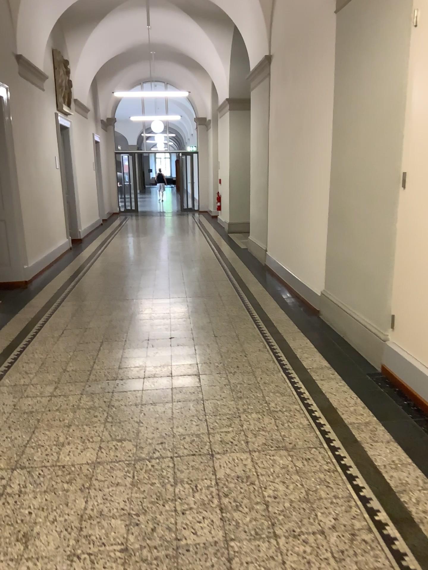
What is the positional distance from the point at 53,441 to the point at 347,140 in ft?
10.6

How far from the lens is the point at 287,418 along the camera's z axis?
284 cm

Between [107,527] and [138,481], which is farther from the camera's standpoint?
[138,481]

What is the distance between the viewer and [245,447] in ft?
8.35

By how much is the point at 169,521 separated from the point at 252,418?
94cm

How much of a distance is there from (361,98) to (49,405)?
321 cm

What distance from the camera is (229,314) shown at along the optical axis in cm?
489

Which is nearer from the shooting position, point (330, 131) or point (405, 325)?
point (405, 325)

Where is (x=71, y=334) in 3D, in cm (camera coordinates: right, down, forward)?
(-132, 47, 436)

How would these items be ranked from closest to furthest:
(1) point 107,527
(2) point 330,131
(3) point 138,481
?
(1) point 107,527 < (3) point 138,481 < (2) point 330,131

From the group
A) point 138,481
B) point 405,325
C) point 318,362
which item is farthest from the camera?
point 318,362

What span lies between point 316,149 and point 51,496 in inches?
153

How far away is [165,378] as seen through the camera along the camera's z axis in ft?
11.2

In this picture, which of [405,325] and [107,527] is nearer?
[107,527]

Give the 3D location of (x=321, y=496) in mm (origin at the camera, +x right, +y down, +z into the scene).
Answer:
(485, 975, 2162)

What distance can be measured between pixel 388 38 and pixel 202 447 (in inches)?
115

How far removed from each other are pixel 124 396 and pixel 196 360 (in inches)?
29.7

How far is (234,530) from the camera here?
1.96m

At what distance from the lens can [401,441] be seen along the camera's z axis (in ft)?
8.46

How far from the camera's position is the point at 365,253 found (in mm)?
3740

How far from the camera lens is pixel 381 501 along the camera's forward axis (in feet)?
6.97

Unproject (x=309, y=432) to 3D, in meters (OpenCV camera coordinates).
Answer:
(0.54, 0.84, 2.69)

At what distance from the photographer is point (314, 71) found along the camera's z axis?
462 cm
